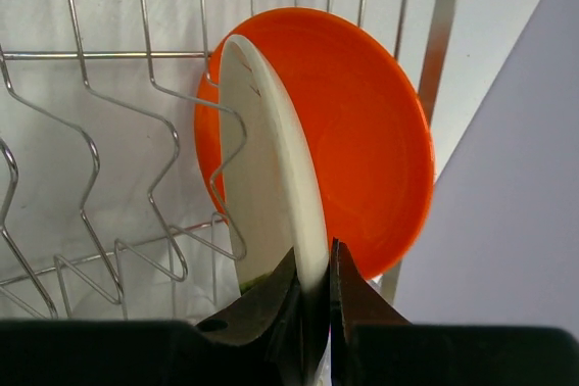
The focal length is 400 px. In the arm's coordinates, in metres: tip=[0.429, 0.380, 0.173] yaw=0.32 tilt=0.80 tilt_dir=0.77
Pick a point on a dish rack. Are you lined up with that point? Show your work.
Dish rack: at (109, 39)
Spot straight below the gripper: (259, 205)
Error right in the picture ≈ -0.014 m
Error up in the picture ≈ 0.056 m
Picture right, in the arm's axes = (cos(yaw), sin(yaw)) = (cos(0.32), sin(0.32)) = (0.949, 0.315)
Picture up, in the arm's axes = (-sin(yaw), cos(yaw)) = (-0.315, 0.949)
Move = error right × picture right + error up × picture up = -0.014 × (0.949, 0.315) + 0.056 × (-0.315, 0.949) = (-0.031, 0.049) m
Target = tip + move = (0.429, 0.380) + (-0.031, 0.049) = (0.398, 0.429) m
Distance to move = √((-0.031)² + 0.049²) = 0.058 m
Lined up (within 0.02 m)? 0.058 ≥ 0.02, so no
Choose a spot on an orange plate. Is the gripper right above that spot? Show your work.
Orange plate: at (352, 95)
Spot straight below the gripper: (259, 205)
Error right in the picture ≈ 0.057 m
Error up in the picture ≈ 0.036 m
Picture right, in the arm's axes = (cos(yaw), sin(yaw)) = (cos(0.32), sin(0.32)) = (0.949, 0.315)
Picture up, in the arm's axes = (-sin(yaw), cos(yaw)) = (-0.315, 0.949)
Move = error right × picture right + error up × picture up = 0.057 × (0.949, 0.315) + 0.036 × (-0.315, 0.949) = (0.043, 0.052) m
Target = tip + move = (0.429, 0.380) + (0.043, 0.052) = (0.472, 0.432) m
Distance to move = √(0.043² + 0.052²) = 0.067 m
Lined up (within 0.02 m)? 0.067 ≥ 0.02, so no
